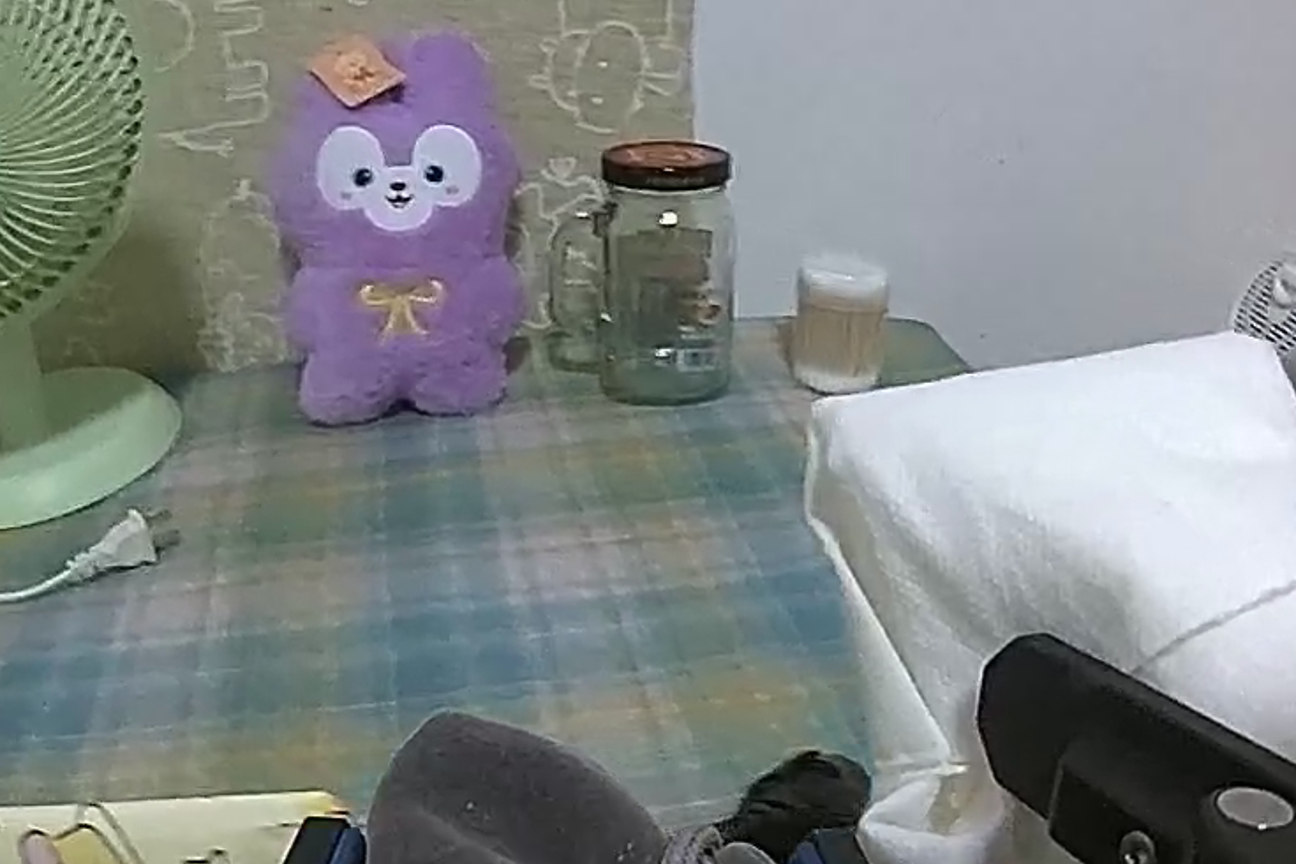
Input: Moving the purple plush toy which way, right or left, would make it less off-centre in the picture?
Output: Right
Input: Which side edge of the image, left or right, would the purple plush toy reach first if pushed sideways along the shortest route out?
Output: Left
